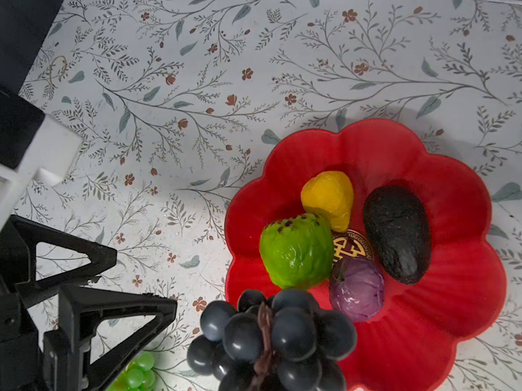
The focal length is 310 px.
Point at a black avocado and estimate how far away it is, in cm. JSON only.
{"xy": [398, 233], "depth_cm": 28.1}
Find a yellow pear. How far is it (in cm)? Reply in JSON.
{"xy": [328, 198], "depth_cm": 30.4}
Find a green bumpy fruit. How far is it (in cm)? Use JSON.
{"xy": [296, 250], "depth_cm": 28.5}
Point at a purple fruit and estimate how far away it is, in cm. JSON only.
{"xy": [357, 288], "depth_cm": 28.0}
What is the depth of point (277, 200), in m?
0.345
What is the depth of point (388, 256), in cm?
28.8
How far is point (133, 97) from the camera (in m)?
0.460
